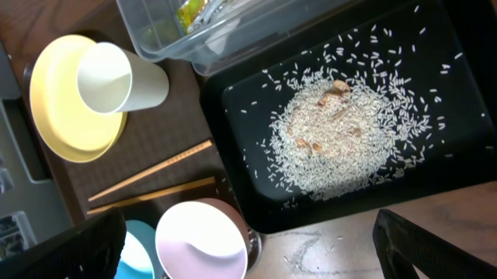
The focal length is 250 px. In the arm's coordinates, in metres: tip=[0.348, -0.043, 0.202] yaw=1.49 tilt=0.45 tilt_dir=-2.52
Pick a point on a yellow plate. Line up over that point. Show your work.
Yellow plate: at (80, 132)
Where the gripper would land: (300, 154)
Error right in the image ≈ -0.337 m
Error up in the image ≈ 0.017 m
Image right, in the arm's axes = (cos(yaw), sin(yaw)) = (cos(1.49), sin(1.49)) = (0.081, 0.997)
Image up, in the arm's axes = (-sin(yaw), cos(yaw)) = (-0.997, 0.081)
Move = error right * image right + error up * image up = -0.337 * (0.081, 0.997) + 0.017 * (-0.997, 0.081) = (-0.044, -0.335) m
Goal = tip + move = (0.348, -0.043) + (-0.044, -0.335) = (0.304, -0.378) m
Distance to move = sqrt((-0.044)^2 + (-0.335)^2) = 0.338 m
Lined up to begin with (within 0.02 m)? 0.338 >= 0.02, so no
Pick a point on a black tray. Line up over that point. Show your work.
Black tray: at (460, 22)
Where the gripper would land: (300, 154)
Error right in the image ≈ 0.143 m
Error up in the image ≈ 0.132 m
Image right, in the arm's axes = (cos(yaw), sin(yaw)) = (cos(1.49), sin(1.49)) = (0.081, 0.997)
Image up, in the arm's axes = (-sin(yaw), cos(yaw)) = (-0.997, 0.081)
Move = error right * image right + error up * image up = 0.143 * (0.081, 0.997) + 0.132 * (-0.997, 0.081) = (-0.120, 0.153) m
Goal = tip + move = (0.348, -0.043) + (-0.120, 0.153) = (0.228, 0.110) m
Distance to move = sqrt((-0.120)^2 + 0.153^2) = 0.194 m
Lined up to begin with (within 0.02 m)? 0.194 >= 0.02, so no
